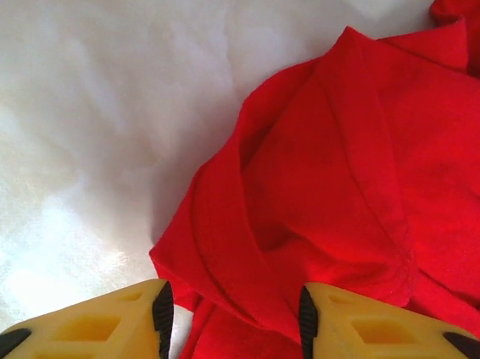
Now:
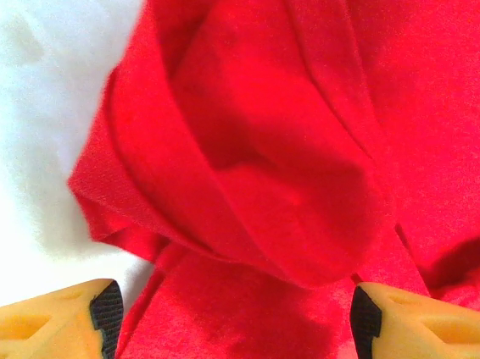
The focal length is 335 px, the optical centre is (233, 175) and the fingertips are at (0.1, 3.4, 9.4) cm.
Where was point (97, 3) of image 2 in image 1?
[202, 122]
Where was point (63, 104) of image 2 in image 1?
[165, 198]
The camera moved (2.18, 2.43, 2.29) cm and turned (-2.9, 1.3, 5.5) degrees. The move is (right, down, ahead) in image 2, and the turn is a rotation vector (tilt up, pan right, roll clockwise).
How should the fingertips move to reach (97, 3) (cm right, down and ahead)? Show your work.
Match in image 1: (202, 122)
Lens distortion: small
With the camera's turn undone = (202, 122) rotated by (2.9, -1.3, -5.5) degrees = (188, 108)
Shift in y = 108 - 3 = 105 px
Pixels from centre = 108 - 175 = -67 px
Depth = (focal length × move down - pixels from centre × move ahead) / shift = (335 × 2.43 - (-67) × 2.29) / 105 = (814.05 - (-153.43)) / 105 = 967.48 / 105 = 9.2 cm
Right of the camera = (x - centre x) × depth / focal length = (97 - 233) × 9.2 / 335 = -3.7 cm
Down from the camera = (y - centre y) × depth / focal length = (3 - 175) × 9.2 / 335 = -4.7 cm
From the fingertips = (right, down, depth) - fingertips = (-3.7, -4.7, 9.2) - (0.1, 3.4, 9.4) = (-3.8, -8.1, -0.2) cm
Is that point where the fingertips would close? no
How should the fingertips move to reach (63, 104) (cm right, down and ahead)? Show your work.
Match in image 1: (165, 198)
Lens distortion: small
With the camera's turn undone = (165, 198) rotated by (2.9, -1.3, -5.5) degrees = (159, 188)
Shift in x = 159 - 63 = 96 px
Pixels from centre = 159 - 233 = -74 px
Depth = (focal length × move right - pixels from centre × move ahead) / shift = (335 × 2.18 - (-74) × 2.29) / 96 = (730.3 - (-169.46)) / 96 = 899.76 / 96 = 9.4 cm
Right of the camera = (x - centre x) × depth / focal length = (63 - 233) × 9.4 / 335 = -4.8 cm
Down from the camera = (y - centre y) × depth / focal length = (104 - 175) × 9.4 / 335 = -2.0 cm
From the fingertips = (right, down, depth) - fingertips = (-4.8, -2.0, 9.4) - (0.1, 3.4, 9.4) = (-4.9, -5.4, 0.0) cm
Is that point where the fingertips would close? no
